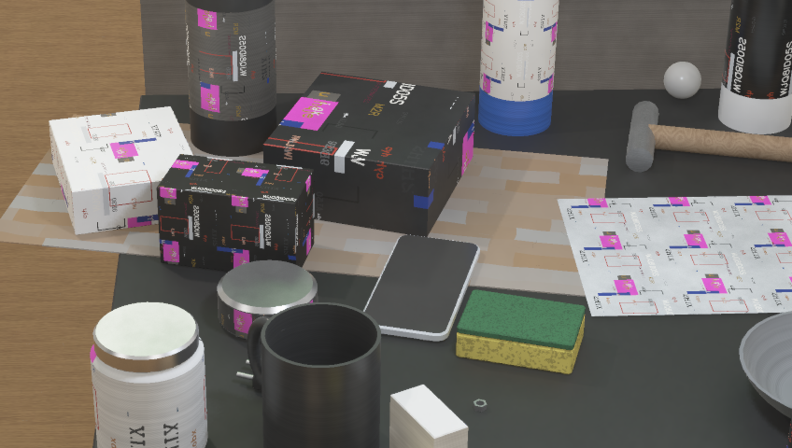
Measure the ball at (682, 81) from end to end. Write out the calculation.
Actual span: about 3.9 cm
Opposite edges: (682, 62), (682, 98)
Span in the image = 98 - 62 = 36 px
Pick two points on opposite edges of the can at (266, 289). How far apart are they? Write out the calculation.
Actual span: about 8.5 cm
Opposite edges: (218, 315), (304, 270)
Span in the image = sqrt((304 - 218)^2 + (315 - 270)^2) = 97 px
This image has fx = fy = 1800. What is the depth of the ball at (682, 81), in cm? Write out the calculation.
Distance = focal length * actual span / span in the image = 1800 * 3.9 / 36 = 195.0 cm
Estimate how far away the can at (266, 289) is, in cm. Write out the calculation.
Distance = focal length * actual span / span in the image = 1800 * 8.5 / 97 = 157.7 cm
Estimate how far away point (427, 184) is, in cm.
163.6
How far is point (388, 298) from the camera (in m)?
1.55
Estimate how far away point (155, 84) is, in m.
2.13
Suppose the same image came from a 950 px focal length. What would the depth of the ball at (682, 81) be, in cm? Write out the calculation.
Distance = focal length * actual span / span in the image = 950 * 3.9 / 36 = 102.9 cm
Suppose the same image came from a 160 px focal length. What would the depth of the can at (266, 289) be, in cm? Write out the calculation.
Distance = focal length * actual span / span in the image = 160 * 8.5 / 97 = 14.0 cm
